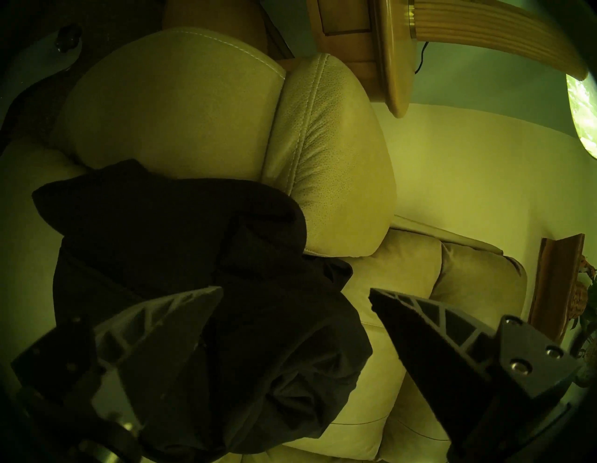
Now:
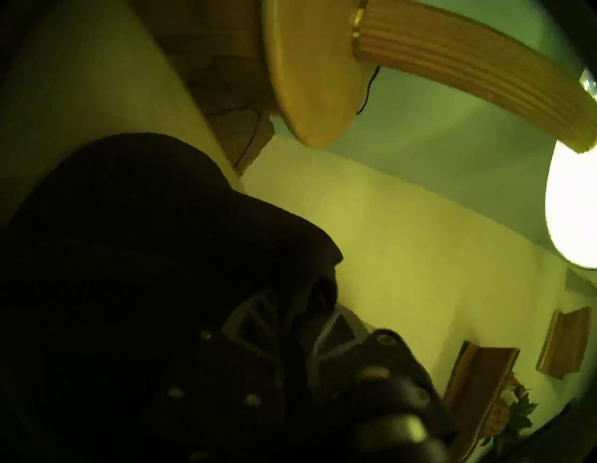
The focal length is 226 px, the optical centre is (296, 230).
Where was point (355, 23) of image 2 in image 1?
[409, 17]
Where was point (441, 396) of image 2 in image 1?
[532, 289]
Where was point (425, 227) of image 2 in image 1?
[486, 144]
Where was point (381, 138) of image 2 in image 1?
[424, 75]
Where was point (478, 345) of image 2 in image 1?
[553, 239]
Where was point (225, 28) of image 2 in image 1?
[343, 61]
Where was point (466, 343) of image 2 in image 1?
[543, 240]
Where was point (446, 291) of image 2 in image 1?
[518, 197]
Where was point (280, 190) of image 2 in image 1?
hidden
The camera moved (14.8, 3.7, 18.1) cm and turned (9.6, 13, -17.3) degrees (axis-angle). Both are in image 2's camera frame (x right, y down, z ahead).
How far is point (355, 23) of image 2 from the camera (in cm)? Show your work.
In image 1: (409, 17)
Lens distortion: too large to triangulate
Estimated depth ~ 30.7 cm
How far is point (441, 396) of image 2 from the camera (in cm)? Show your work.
In image 1: (532, 289)
Lens distortion: too large to triangulate
Estimated depth ~ 75.8 cm
